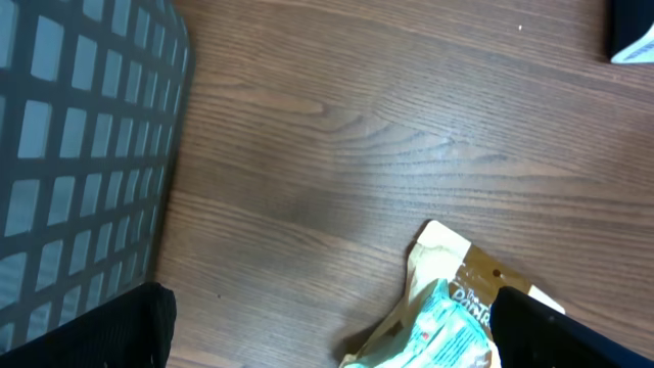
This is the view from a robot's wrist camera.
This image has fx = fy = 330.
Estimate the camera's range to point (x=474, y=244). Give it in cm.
Depth: 33.0 cm.
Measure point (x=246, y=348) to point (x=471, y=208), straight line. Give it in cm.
Around 27.3 cm.
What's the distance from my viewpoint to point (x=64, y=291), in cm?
Its depth is about 19.6 cm.
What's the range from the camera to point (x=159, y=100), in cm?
Looks like 26.7 cm.
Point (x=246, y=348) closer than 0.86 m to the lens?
Yes
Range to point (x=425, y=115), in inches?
Its depth is about 12.7 in.
